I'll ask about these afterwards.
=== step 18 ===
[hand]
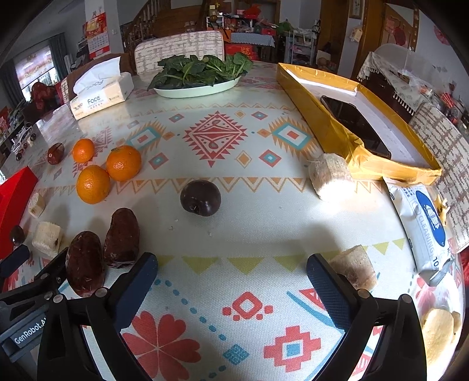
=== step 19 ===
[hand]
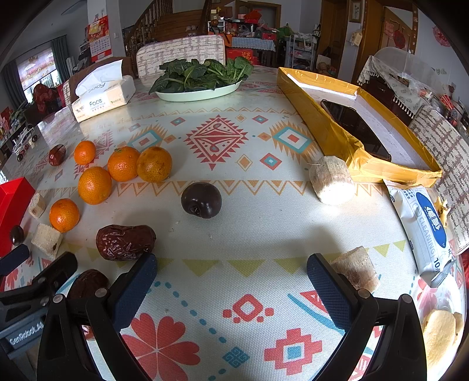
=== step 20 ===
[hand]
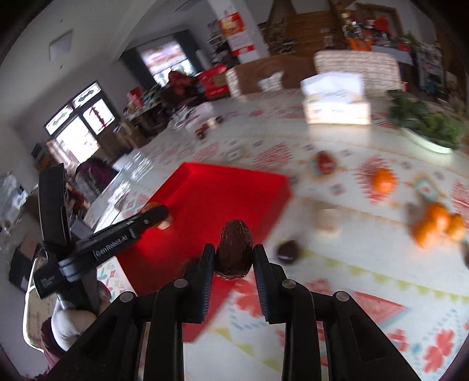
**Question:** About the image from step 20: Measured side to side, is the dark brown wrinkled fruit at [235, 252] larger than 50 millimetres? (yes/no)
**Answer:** no

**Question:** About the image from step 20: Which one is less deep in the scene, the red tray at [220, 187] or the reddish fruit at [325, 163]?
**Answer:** Going with the reddish fruit.

